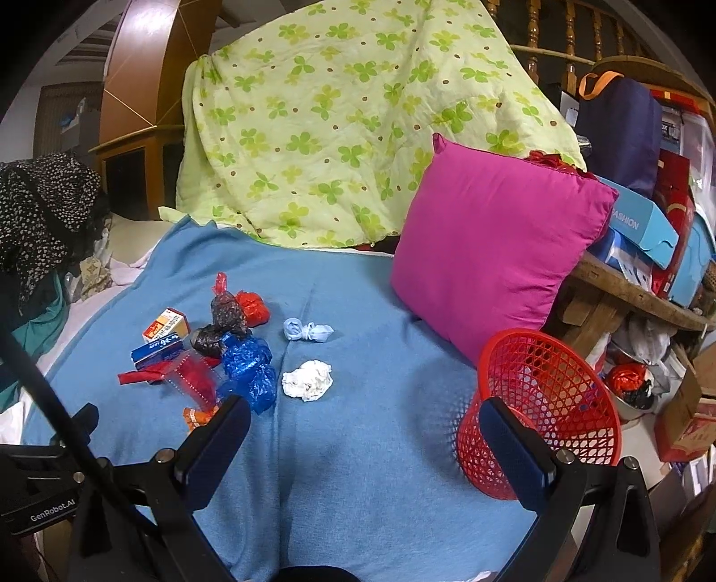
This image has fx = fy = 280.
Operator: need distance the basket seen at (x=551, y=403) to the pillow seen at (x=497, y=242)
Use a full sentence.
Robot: From the basket seen at (x=551, y=403) to the pillow seen at (x=497, y=242) it is 276 mm.
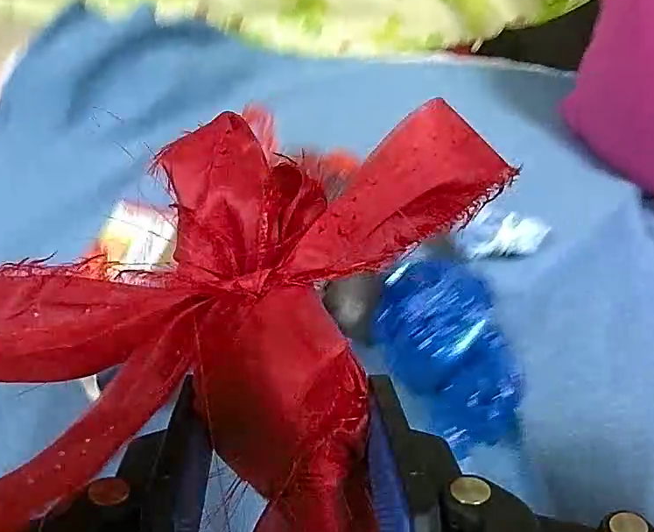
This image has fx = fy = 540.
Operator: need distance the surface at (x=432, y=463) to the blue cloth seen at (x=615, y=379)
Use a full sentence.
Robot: From the surface at (x=432, y=463) to the blue cloth seen at (x=615, y=379) it is 298 mm.
